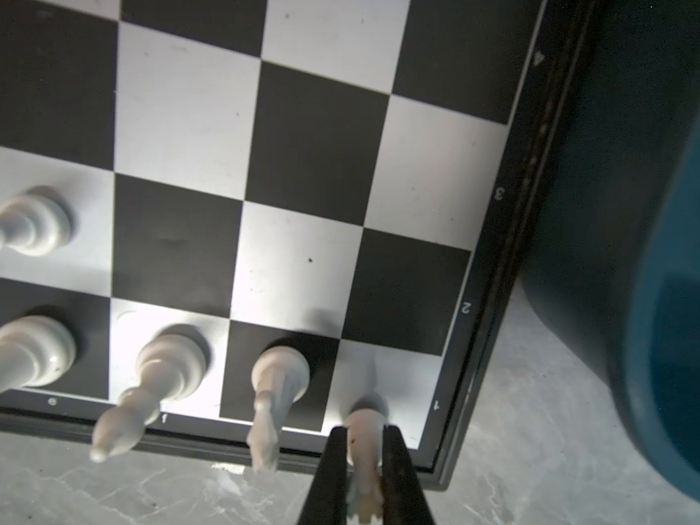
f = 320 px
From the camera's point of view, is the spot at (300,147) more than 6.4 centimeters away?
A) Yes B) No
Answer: A) Yes
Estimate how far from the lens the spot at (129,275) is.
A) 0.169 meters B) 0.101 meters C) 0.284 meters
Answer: B) 0.101 meters
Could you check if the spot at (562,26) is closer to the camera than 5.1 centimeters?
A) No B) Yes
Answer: A) No
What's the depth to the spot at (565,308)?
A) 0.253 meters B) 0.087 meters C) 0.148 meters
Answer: B) 0.087 meters
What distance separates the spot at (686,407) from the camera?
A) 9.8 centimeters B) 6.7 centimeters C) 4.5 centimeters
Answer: A) 9.8 centimeters
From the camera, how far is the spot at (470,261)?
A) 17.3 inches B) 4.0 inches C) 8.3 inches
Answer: B) 4.0 inches
